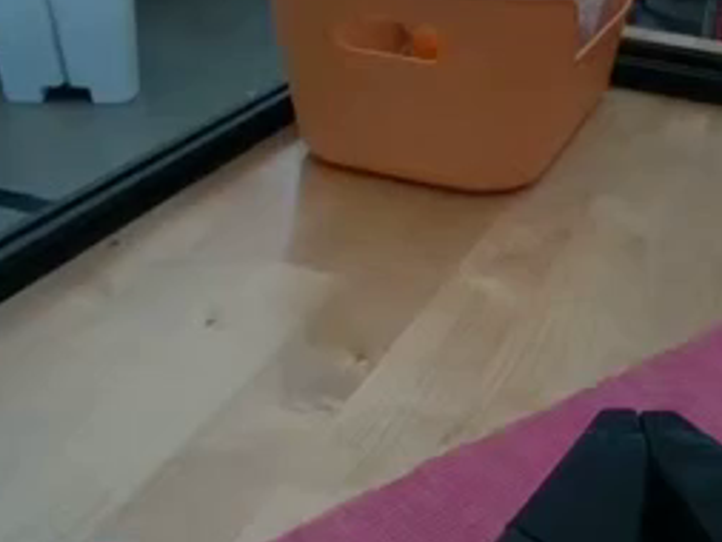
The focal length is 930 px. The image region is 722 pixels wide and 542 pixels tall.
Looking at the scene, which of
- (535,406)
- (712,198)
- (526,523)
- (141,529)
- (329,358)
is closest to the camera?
(526,523)

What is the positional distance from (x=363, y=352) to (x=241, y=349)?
5.2cm

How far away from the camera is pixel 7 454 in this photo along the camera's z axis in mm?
357

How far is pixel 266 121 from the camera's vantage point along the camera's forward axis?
0.612 meters

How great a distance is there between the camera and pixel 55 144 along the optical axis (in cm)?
260.5

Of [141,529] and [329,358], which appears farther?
[329,358]

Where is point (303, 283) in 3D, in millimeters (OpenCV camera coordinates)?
(-25, 6, 457)

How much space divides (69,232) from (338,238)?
127 mm

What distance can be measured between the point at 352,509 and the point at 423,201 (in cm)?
24.6

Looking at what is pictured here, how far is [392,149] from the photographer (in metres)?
0.540

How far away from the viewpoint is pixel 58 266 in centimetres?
47.4

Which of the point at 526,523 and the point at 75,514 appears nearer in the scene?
the point at 526,523

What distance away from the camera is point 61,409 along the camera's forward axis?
14.93 inches

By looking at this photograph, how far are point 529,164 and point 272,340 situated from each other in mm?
202

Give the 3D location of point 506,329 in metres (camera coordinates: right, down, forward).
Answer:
(0.067, 0.027, 0.420)

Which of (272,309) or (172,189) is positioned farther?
(172,189)

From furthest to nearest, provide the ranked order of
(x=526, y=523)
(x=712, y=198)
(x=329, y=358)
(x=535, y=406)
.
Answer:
(x=712, y=198) > (x=329, y=358) > (x=535, y=406) > (x=526, y=523)

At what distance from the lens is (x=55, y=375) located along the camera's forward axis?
15.74 inches

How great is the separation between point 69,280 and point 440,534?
234mm

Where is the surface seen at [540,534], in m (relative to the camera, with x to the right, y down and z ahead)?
(0.014, 0.021, 0.071)

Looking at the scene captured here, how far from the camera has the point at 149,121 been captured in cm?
275.3

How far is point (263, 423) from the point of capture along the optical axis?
0.367 m

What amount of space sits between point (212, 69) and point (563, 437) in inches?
114.15
